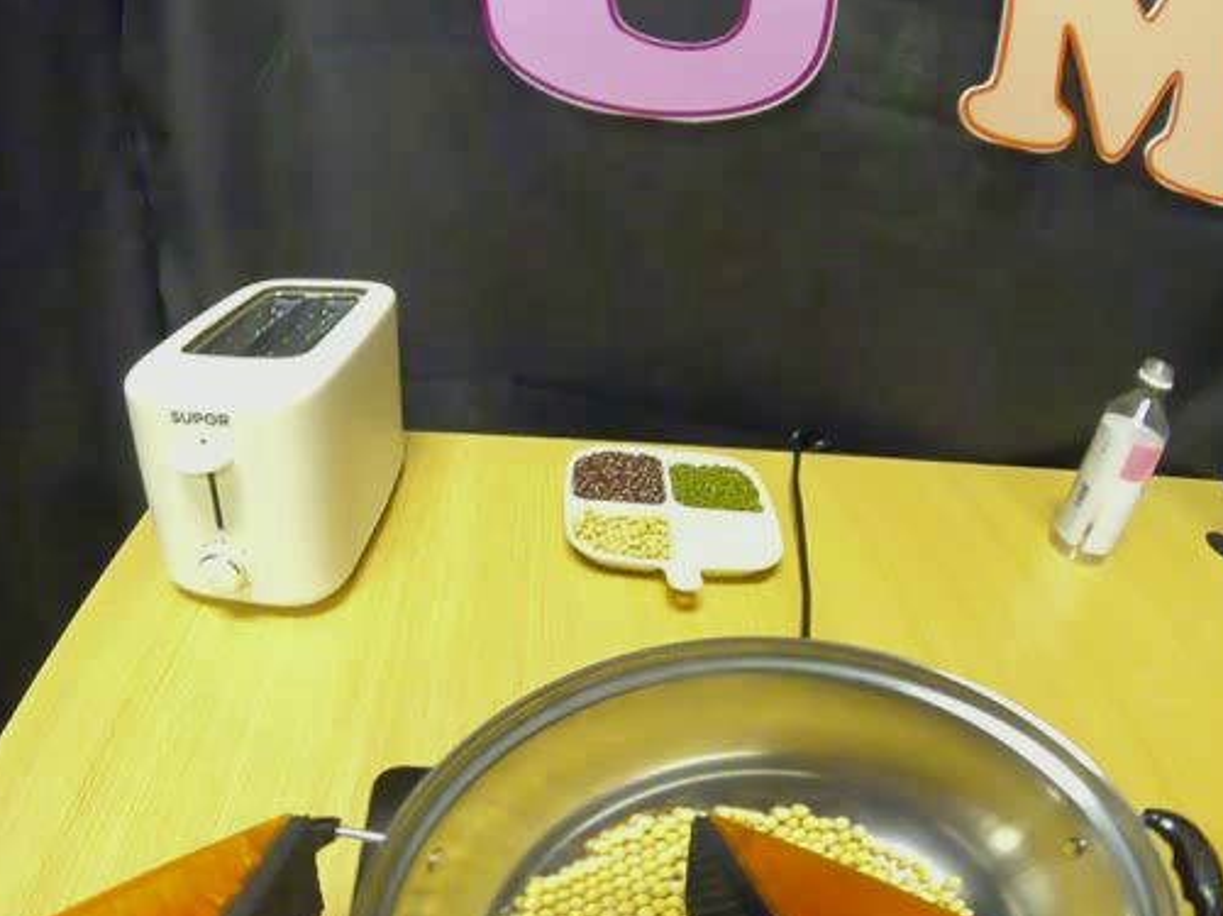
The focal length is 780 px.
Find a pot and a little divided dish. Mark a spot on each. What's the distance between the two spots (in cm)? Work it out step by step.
Pot: pixel (740, 719), depth ≈ 25.7 cm
Little divided dish: pixel (665, 504), depth ≈ 54.5 cm
Difference in the image plane ≈ 9.0 cm
Depth difference = 54.5 − 25.7 = 28.8 cm
Distance = √(difference in the image plane² + depth difference²) = √(9.0² + 28.8²) = 30.2 cm
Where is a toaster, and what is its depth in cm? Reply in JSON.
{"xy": [264, 401], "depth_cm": 36.3}
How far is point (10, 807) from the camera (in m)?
0.302
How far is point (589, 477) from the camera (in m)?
0.575
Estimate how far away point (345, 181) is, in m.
0.578
